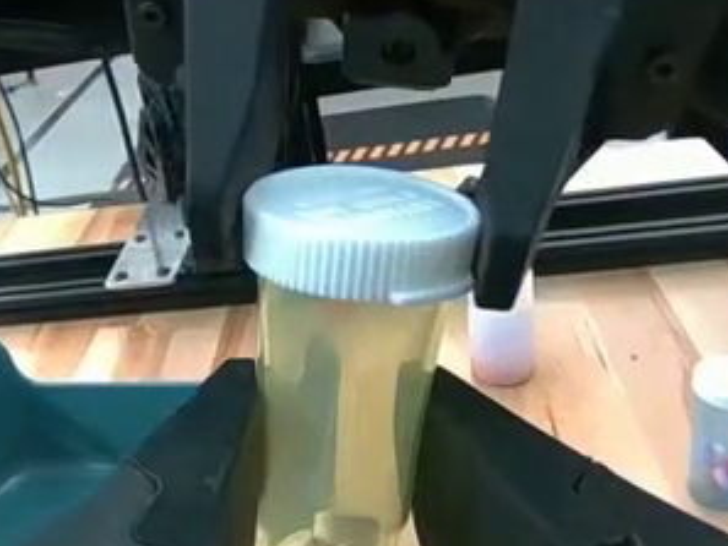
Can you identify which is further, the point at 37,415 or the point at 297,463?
the point at 37,415

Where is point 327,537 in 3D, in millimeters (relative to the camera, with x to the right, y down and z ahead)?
(-5, 31, 94)

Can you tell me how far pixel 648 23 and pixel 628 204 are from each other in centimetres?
42.7

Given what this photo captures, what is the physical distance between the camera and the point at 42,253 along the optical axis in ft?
1.881

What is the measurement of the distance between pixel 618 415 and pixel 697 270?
0.141m

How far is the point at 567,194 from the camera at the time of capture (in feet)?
1.799

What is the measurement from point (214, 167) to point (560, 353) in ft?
1.235

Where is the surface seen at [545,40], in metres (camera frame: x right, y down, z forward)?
(0.021, -0.027, 0.096)

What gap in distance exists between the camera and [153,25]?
0.425 ft

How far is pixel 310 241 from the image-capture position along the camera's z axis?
0.080 m

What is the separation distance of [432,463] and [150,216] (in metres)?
0.507

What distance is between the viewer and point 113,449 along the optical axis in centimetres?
38.4

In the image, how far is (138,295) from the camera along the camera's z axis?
51.5cm

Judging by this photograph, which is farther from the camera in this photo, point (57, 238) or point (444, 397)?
point (57, 238)

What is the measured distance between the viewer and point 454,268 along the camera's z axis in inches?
3.33

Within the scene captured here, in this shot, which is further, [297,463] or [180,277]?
[180,277]

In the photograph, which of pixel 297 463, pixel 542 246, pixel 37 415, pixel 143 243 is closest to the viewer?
pixel 297 463

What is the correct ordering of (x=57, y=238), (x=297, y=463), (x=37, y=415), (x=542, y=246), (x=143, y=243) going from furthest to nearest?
(x=57, y=238) > (x=143, y=243) > (x=542, y=246) > (x=37, y=415) > (x=297, y=463)

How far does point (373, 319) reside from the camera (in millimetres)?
83

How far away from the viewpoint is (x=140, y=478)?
7.0cm

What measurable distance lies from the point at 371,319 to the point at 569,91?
0.114ft

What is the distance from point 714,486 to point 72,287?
401 mm

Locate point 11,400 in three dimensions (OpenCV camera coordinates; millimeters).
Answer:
(-176, 64, 376)
